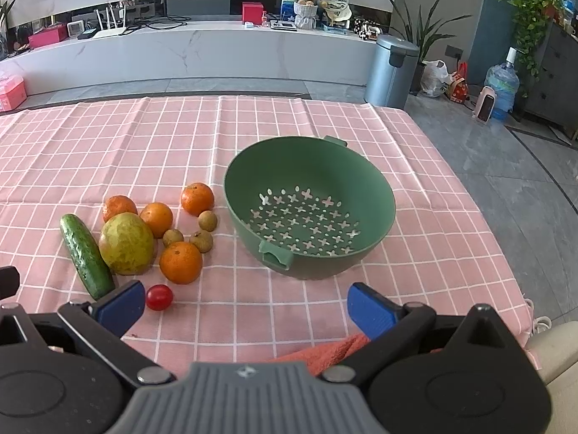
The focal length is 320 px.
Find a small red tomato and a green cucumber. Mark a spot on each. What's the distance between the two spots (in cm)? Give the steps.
Small red tomato: at (160, 296), depth ≈ 30.5 cm
Green cucumber: at (95, 274), depth ≈ 30.3 cm
Gap across the image ≈ 7.6 cm
Depth gap = 30.5 - 30.3 = 0.2 cm
Straight-line distance = sqrt(gap across the image^2 + depth gap^2) = sqrt(7.6^2 + 0.2^2) = 7.6 cm
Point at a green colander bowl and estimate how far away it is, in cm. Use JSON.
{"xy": [309, 205], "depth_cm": 43.5}
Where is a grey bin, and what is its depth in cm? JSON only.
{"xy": [395, 59], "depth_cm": 133.5}
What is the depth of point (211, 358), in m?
0.28
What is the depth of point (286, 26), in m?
1.61
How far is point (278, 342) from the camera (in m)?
0.30
